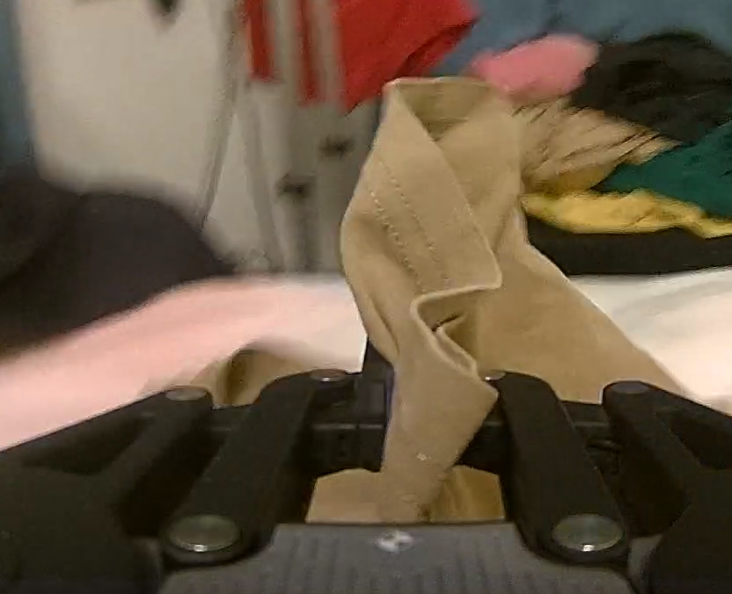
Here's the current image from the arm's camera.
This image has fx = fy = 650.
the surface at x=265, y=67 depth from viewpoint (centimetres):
96.9
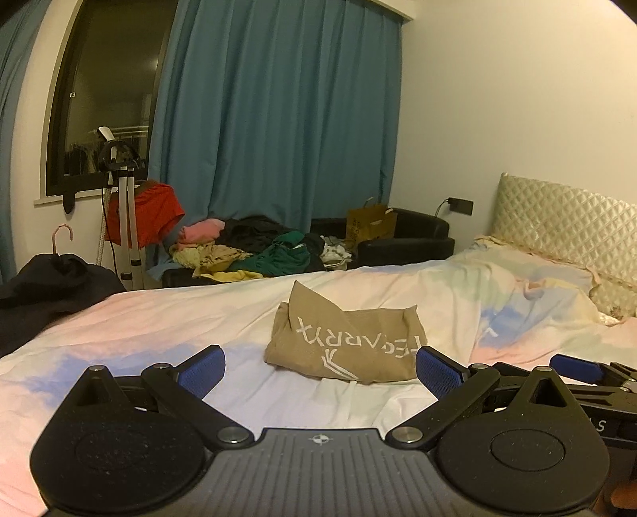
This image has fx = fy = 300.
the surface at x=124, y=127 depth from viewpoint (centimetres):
133.9
